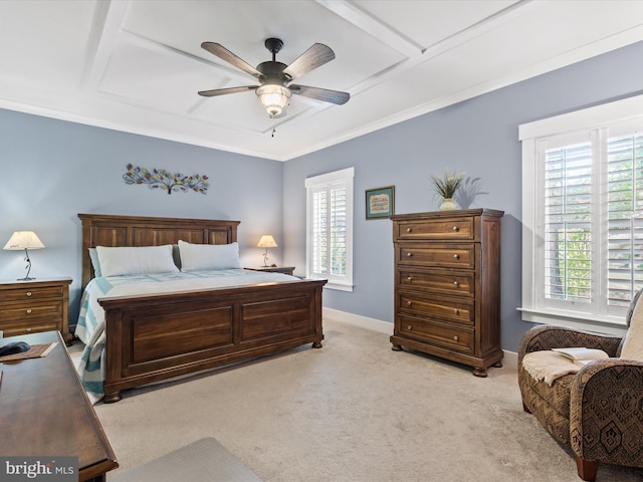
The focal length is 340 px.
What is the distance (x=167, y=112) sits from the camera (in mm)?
4086

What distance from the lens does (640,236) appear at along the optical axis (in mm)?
2471

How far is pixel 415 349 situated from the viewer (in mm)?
3586

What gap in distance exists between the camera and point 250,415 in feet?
7.50

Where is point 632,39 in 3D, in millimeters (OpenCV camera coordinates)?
(2301, -1491, 2506)

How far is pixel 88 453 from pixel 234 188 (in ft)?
16.5

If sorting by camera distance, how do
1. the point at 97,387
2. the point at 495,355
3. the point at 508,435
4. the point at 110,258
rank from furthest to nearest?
the point at 110,258 > the point at 495,355 > the point at 97,387 > the point at 508,435

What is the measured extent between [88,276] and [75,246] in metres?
0.41

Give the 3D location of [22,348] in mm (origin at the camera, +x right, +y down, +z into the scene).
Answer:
(-1323, 478, 1499)

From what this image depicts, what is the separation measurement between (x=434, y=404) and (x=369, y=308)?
84.5 inches

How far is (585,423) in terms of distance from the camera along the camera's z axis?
1652 millimetres

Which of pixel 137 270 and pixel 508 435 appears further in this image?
pixel 137 270

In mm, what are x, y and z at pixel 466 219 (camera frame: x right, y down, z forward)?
(1302, -194, 3037)

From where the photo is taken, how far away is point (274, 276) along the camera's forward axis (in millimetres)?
3760

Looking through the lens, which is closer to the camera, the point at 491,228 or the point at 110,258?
the point at 491,228

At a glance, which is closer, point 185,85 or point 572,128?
point 572,128

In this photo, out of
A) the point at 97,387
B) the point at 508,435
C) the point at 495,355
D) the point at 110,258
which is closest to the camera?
the point at 508,435

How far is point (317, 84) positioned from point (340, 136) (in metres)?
1.61

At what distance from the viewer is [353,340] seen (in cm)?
399

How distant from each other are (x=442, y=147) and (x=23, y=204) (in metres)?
4.78

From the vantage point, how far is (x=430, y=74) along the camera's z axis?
10.3 feet

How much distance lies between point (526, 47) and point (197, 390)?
377 centimetres

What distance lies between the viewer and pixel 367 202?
4.61 meters
